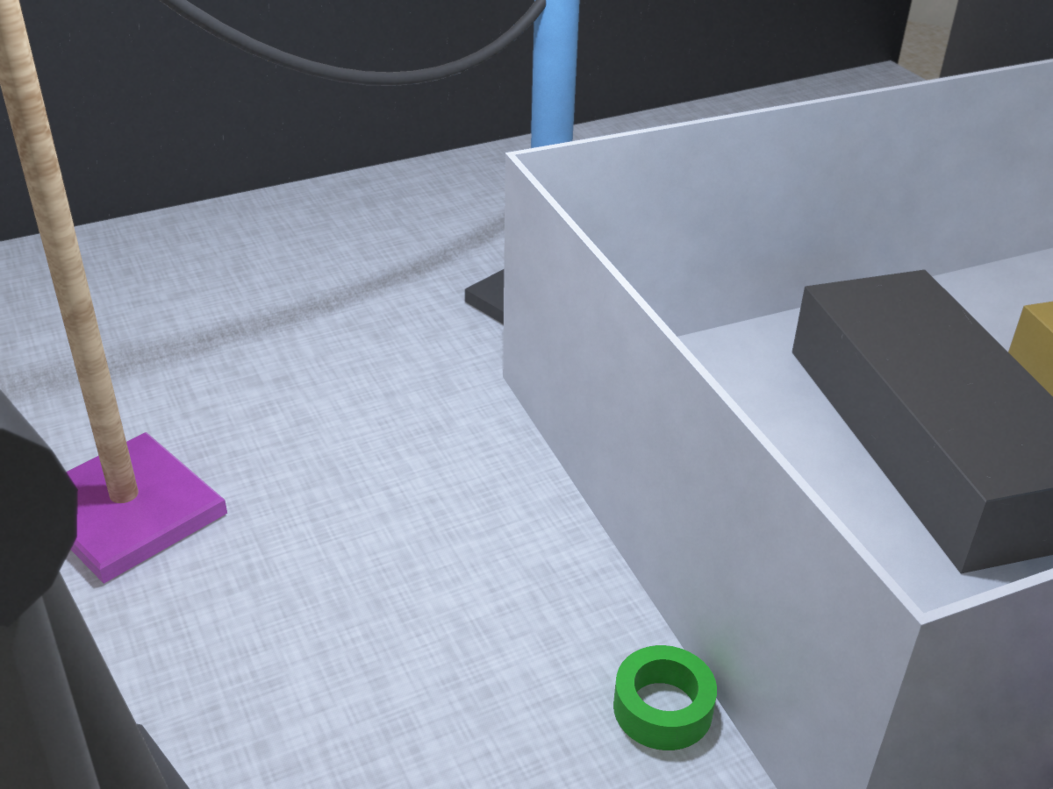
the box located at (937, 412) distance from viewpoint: 70.5 centimetres
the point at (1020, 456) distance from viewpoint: 67.5 centimetres
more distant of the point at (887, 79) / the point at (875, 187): The point at (887, 79)
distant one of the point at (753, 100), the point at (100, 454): The point at (753, 100)
